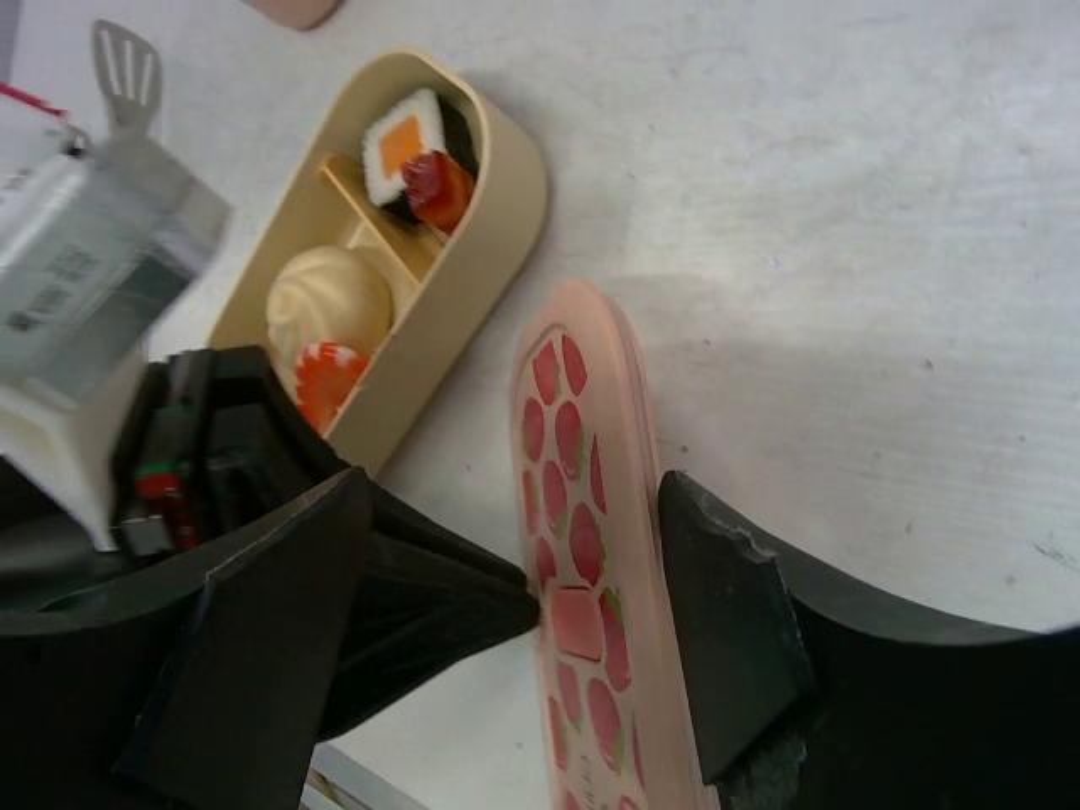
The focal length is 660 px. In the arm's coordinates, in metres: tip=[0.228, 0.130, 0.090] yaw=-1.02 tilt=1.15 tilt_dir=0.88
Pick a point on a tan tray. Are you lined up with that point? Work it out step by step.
Tan tray: at (448, 286)
Where the gripper would land if lowered straight down: (580, 492)
Gap right in the image ≈ -0.062 m
Gap up in the image ≈ 0.072 m
Image right, in the arm's axes = (cos(yaw), sin(yaw)) = (cos(-1.02), sin(-1.02)) = (0.523, -0.852)
Image up, in the arm's axes = (-sin(yaw), cos(yaw)) = (0.852, 0.523)
Move = gap right × image right + gap up × image up = -0.062 × (0.523, -0.852) + 0.072 × (0.852, 0.523) = (0.029, 0.090) m
Goal = tip + move = (0.228, 0.130) + (0.029, 0.090) = (0.257, 0.220) m
Length of the move = √(0.029² + 0.090²) = 0.095 m
Lined up (within 0.02 m)? 0.095 ≥ 0.02, so no
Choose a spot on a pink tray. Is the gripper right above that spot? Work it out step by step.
Pink tray: at (579, 454)
Where the gripper would land if lowered straight down: (580, 492)
Gap right in the image ≈ -0.001 m
Gap up in the image ≈ 0.010 m
Image right, in the arm's axes = (cos(yaw), sin(yaw)) = (cos(-1.02), sin(-1.02)) = (0.523, -0.852)
Image up, in the arm's axes = (-sin(yaw), cos(yaw)) = (0.852, 0.523)
Move = gap right × image right + gap up × image up = -0.001 × (0.523, -0.852) + 0.010 × (0.852, 0.523) = (0.008, 0.006) m
Goal = tip + move = (0.228, 0.130) + (0.008, 0.006) = (0.236, 0.136) m
Length of the move = √(0.008² + 0.006²) = 0.010 m
Lined up (within 0.02 m)? 0.010 < 0.02, so yes
